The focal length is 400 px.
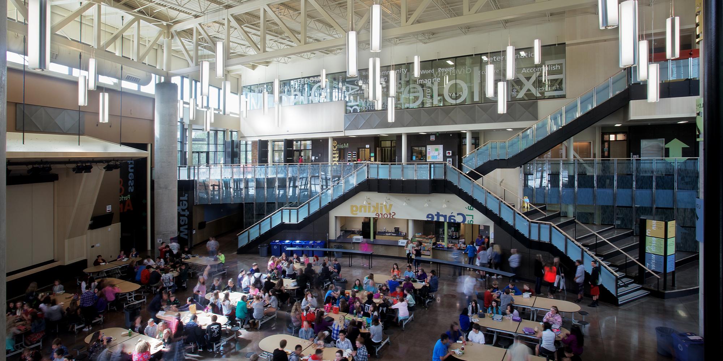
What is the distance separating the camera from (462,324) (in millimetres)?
9188

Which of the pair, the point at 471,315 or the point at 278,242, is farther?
the point at 278,242

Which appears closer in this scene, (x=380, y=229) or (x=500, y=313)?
(x=500, y=313)

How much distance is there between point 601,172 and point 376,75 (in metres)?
11.6

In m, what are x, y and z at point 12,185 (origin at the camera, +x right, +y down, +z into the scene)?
(-11.23, 0.17, 13.02)

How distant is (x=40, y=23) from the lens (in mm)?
6797

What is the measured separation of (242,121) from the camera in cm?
2956

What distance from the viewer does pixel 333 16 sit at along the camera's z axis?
2114 cm

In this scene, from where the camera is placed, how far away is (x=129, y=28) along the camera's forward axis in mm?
20203

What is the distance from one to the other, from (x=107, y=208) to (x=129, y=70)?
254 inches

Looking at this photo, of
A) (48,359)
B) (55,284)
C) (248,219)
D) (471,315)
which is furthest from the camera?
(248,219)

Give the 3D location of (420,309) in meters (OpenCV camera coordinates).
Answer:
(1.71, 3.78, 11.80)

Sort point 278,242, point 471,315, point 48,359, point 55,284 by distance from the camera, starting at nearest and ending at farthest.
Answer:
1. point 48,359
2. point 471,315
3. point 55,284
4. point 278,242

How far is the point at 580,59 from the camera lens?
63.9 ft

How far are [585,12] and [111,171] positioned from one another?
23.8 metres

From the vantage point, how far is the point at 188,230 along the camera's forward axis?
20875 mm

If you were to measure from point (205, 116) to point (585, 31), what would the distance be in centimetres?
1851

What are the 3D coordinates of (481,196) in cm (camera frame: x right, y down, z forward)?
(485, 65, 1636)

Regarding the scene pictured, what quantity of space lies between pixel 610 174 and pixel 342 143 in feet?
54.5

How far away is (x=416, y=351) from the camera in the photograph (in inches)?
360

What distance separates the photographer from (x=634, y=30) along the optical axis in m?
6.69

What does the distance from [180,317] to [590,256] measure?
12.0 metres

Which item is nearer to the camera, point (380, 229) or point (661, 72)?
point (661, 72)
